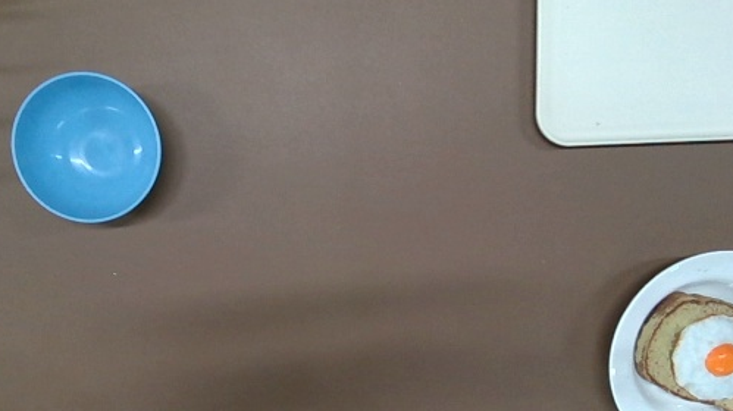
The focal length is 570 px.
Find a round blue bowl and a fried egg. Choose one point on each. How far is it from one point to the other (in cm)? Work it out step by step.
Round blue bowl: pixel (84, 135), depth ≈ 54.8 cm
Fried egg: pixel (721, 353), depth ≈ 55.1 cm
Offset across the image ≈ 65.6 cm
Depth offset = 55.1 - 54.8 = 0.3 cm
Total distance = √(offset across the image² + depth offset²) = √(65.6² + 0.3²) = 65.6 cm
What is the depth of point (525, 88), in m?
0.562
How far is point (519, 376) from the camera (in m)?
0.604
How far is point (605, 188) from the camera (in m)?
0.578
